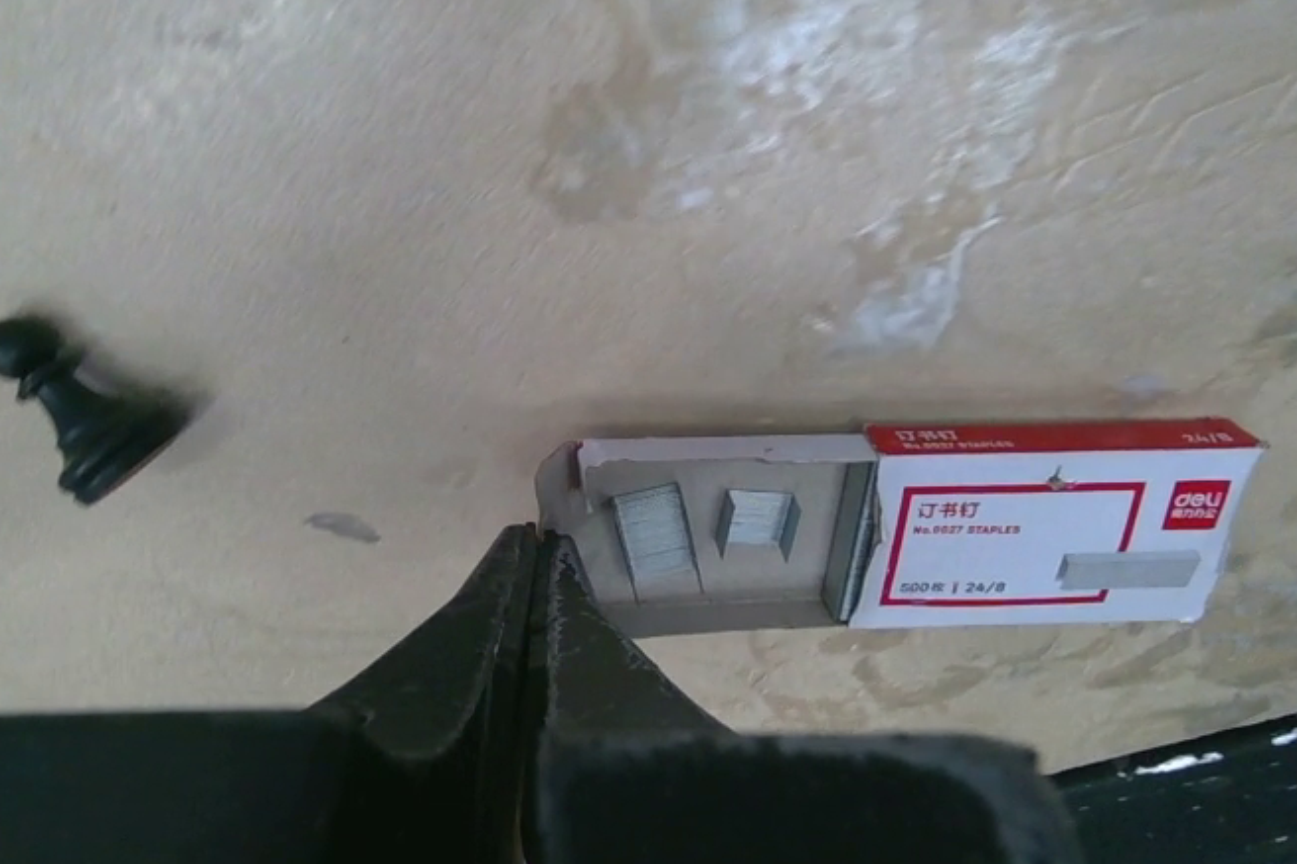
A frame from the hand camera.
Need depth of the black pawn @ 113,430 from the camera.
[a] 5.3 cm
[b] 8.6 cm
[c] 14.2 cm
[d] 23.2 cm
c
For this image, determine the depth of the white-red cardboard box @ 1050,522.
[a] 7.7 cm
[b] 14.9 cm
[c] 28.7 cm
[d] 4.0 cm
b
How long do you think the white-red cardboard box @ 1050,522 is?
[a] 10.4 cm
[b] 6.3 cm
[c] 2.4 cm
[d] 3.9 cm
b
